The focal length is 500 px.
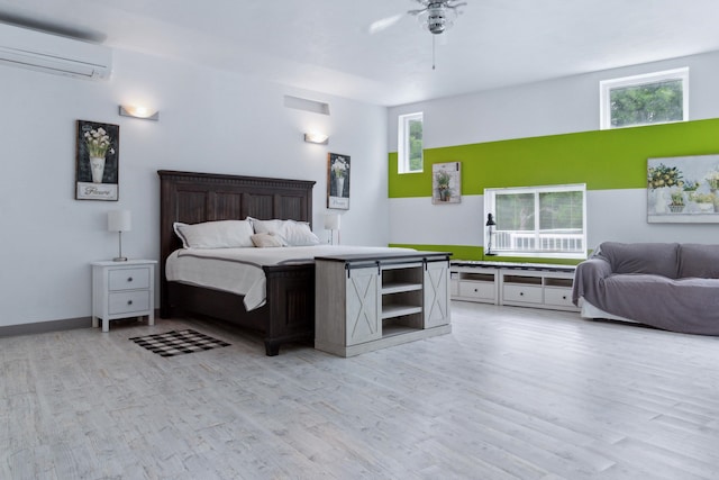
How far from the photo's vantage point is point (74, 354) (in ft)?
13.3

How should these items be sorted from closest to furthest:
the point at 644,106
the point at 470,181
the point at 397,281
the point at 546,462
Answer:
1. the point at 546,462
2. the point at 397,281
3. the point at 644,106
4. the point at 470,181

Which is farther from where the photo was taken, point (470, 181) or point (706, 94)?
point (470, 181)

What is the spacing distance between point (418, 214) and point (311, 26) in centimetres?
389

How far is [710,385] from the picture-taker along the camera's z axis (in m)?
3.28

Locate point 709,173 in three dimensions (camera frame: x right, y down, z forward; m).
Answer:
(3.82, -0.72, 5.42)

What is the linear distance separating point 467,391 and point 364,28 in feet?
11.4

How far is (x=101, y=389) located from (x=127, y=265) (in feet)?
6.83

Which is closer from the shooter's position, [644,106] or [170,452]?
[170,452]

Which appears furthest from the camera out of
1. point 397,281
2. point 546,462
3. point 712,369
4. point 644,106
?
point 644,106

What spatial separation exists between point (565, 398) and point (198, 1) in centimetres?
412

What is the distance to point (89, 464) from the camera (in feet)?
7.13

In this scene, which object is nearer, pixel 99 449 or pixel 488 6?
pixel 99 449

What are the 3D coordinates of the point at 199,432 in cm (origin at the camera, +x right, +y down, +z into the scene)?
(-81, 98, 252)

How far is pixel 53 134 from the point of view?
491 centimetres

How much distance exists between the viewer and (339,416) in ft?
8.98

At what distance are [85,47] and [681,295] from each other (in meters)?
6.18

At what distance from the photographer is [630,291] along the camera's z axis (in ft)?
16.8

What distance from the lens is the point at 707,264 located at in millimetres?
5160

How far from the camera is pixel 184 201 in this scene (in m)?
5.73

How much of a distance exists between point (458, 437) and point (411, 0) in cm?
341

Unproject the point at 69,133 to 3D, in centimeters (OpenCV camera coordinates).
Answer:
(-293, -108, 500)

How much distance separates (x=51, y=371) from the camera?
3.58 metres
